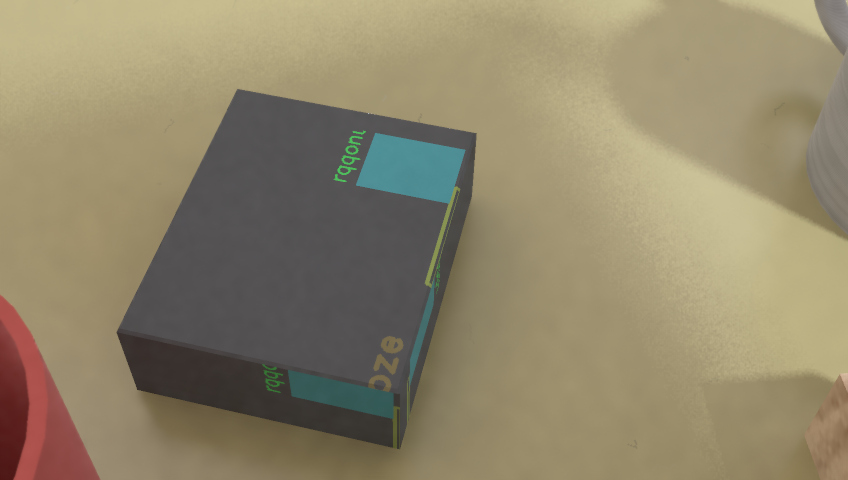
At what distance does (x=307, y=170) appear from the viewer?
320 millimetres

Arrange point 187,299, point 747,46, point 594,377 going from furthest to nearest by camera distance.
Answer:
point 747,46 → point 594,377 → point 187,299

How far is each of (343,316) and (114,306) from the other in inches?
3.13

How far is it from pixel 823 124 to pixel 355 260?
0.16m

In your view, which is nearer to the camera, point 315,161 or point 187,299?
point 187,299

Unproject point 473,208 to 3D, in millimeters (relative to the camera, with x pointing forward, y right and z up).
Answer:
(352, 16, 10)

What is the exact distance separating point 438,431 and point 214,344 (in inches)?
2.59

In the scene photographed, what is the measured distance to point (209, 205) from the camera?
31.1cm

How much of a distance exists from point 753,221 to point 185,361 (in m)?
0.18

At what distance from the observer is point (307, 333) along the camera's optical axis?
28.5 centimetres

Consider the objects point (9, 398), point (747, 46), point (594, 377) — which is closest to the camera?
point (9, 398)

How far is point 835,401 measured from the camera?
0.28 metres

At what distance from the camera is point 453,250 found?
332mm

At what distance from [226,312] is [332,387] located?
1.36 inches

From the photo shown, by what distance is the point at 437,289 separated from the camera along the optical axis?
311 millimetres

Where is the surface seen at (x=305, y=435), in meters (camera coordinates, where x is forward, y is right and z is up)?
(0.301, -0.032, -0.053)

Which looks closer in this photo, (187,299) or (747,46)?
(187,299)

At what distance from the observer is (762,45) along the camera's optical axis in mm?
402

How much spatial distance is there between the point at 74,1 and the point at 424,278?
19.9cm

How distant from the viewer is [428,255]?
302mm

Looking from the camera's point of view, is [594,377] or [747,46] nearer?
[594,377]

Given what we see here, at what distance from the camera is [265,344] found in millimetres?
283

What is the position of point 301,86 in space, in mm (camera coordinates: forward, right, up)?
(385, -42, 53)
